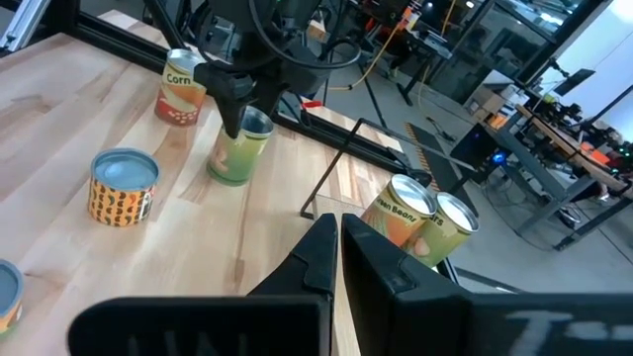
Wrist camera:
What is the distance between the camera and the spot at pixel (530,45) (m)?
4.381 m

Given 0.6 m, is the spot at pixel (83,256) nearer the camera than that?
Yes

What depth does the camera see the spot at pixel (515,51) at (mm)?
4464 mm

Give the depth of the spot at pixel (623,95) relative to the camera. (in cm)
324.5 cm

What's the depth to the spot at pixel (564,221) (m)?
3.184 m

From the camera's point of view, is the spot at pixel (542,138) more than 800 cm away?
No

